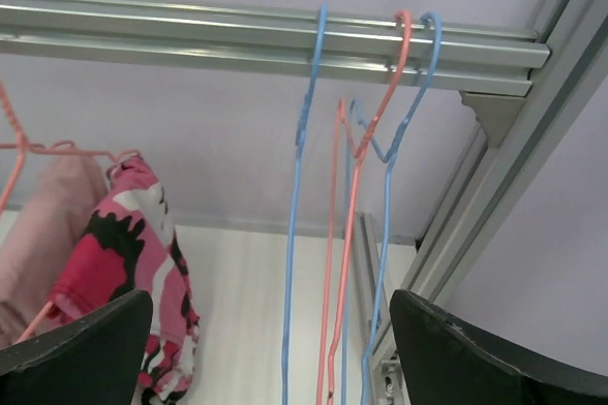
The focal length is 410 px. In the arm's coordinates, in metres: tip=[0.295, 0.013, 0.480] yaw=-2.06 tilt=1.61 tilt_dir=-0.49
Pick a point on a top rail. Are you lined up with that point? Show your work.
Top rail: at (261, 33)
Going straight down, the gripper lands: below the image
Error right in the image ≈ -0.008 m
Error up in the image ≈ 0.164 m
Image right, in the arm's axes = (cos(yaw), sin(yaw)) = (cos(-2.06), sin(-2.06)) = (-0.470, -0.883)
Image up, in the arm's axes = (-sin(yaw), cos(yaw)) = (0.883, -0.470)
Move = error right * image right + error up * image up = -0.008 * (-0.470, -0.883) + 0.164 * (0.883, -0.470) = (0.149, -0.070) m
Target = tip + move = (0.295, 0.013) + (0.149, -0.070) = (0.444, -0.057) m
Length of the move = sqrt(0.149^2 + (-0.070)^2) = 0.165 m
Lined up (within 0.02 m)? 0.165 >= 0.02, so no
